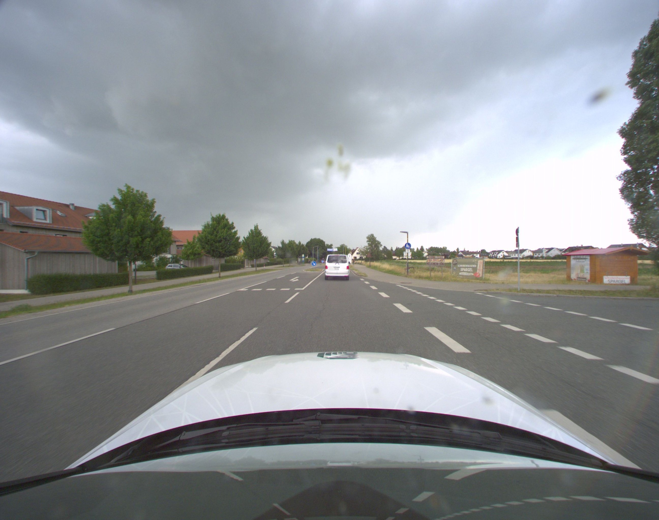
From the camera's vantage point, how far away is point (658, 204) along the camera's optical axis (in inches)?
416

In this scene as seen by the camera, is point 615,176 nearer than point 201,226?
Yes

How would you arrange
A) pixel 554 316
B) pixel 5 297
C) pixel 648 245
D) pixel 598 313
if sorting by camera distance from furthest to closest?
1. pixel 5 297
2. pixel 648 245
3. pixel 598 313
4. pixel 554 316

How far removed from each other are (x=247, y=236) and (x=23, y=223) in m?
23.6

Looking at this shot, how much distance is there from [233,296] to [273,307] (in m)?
3.42

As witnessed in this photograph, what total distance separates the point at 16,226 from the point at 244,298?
3481 centimetres

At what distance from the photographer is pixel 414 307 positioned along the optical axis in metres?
7.64

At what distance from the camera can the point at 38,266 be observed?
54.1 ft

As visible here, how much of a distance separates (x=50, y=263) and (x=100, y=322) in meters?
17.2

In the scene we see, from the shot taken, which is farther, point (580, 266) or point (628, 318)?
point (580, 266)

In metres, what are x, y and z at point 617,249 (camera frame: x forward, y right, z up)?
(15.52, 17.87, 0.55)

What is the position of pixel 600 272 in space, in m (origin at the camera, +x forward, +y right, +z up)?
(16.38, 17.71, -0.88)

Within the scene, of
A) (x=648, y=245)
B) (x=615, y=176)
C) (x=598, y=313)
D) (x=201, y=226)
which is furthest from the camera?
(x=201, y=226)

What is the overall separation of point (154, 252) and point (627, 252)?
30941 millimetres

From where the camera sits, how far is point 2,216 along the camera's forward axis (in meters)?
25.9

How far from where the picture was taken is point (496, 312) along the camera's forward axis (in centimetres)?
698

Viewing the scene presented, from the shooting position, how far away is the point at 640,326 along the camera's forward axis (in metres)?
5.81

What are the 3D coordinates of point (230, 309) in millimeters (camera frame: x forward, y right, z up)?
(7780, -3251, -1590)

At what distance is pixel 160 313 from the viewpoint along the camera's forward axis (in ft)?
24.3

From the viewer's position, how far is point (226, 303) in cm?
888

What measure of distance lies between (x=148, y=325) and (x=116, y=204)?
544 inches

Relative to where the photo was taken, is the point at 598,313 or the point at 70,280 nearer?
the point at 598,313

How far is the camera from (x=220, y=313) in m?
7.10
